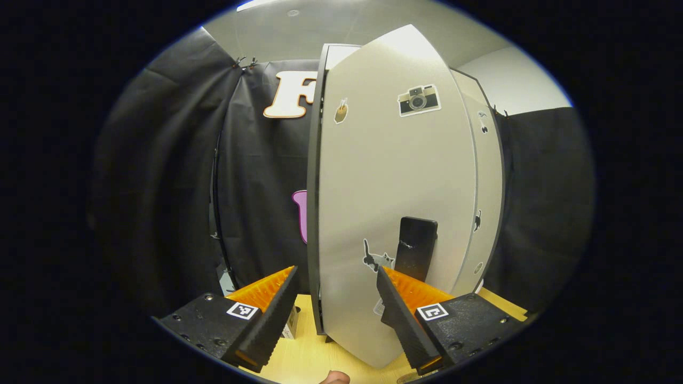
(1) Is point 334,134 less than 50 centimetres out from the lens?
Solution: Yep.
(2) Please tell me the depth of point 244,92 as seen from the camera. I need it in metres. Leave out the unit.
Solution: 0.576
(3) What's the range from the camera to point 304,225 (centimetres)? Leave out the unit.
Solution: 66.3
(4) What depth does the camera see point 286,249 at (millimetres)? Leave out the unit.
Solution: 667
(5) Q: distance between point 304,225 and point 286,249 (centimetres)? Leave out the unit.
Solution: 15.3
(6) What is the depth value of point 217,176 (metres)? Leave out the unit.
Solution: 0.566
